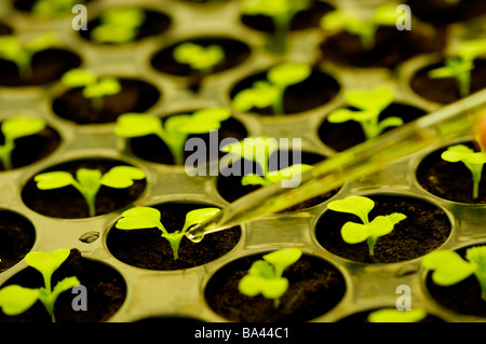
Ranking the small sprout at (172, 127) and the bright green leaf at (447, 266) by depth, the farther comes out as the small sprout.
Ranking the spot at (365, 7) and the spot at (310, 141) by depth, the farther comes out as the spot at (365, 7).
The spot at (459, 169) appears at a camera distance of 31.7 centimeters.
From the lens, the spot at (226, 274) is about 28.3 centimeters away.
In the real scene, the bright green leaf at (447, 266) and the small sprout at (172, 127) are separated by 11.2 centimeters, point to point.
Taking depth into account, the spot at (365, 7) and the spot at (310, 141) are 11.6 centimeters apart.
